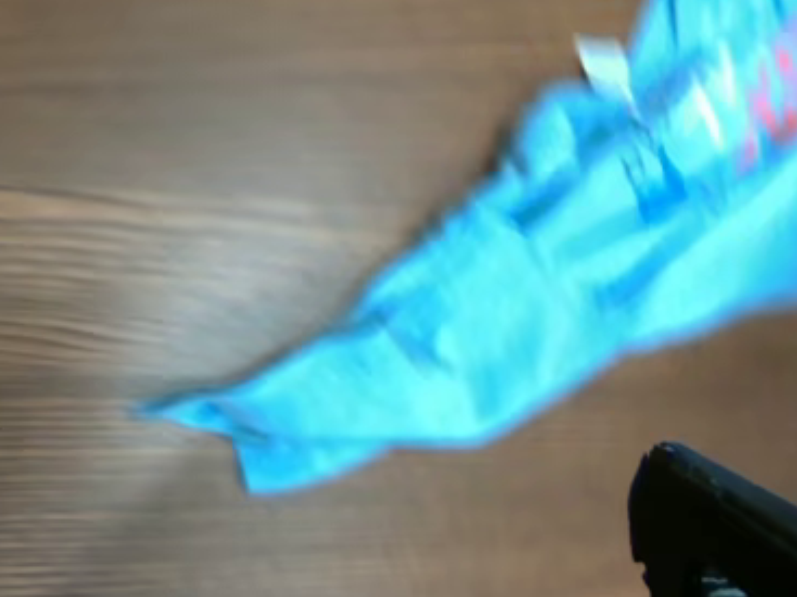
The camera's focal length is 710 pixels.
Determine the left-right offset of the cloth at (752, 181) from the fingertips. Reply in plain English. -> Taken left-right from the claw, the cloth at (752, 181) is located 0.238 m to the right.
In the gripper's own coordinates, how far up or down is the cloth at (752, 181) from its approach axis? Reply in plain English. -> For the arm to point straight at the cloth at (752, 181), its up/down shift in the gripper's own frame is 0.074 m down.
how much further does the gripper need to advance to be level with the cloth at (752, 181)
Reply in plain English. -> Ignoring sideways offset, the cloth at (752, 181) is ahead of the fingertips along the gripper's pointing direction by 0.272 m.
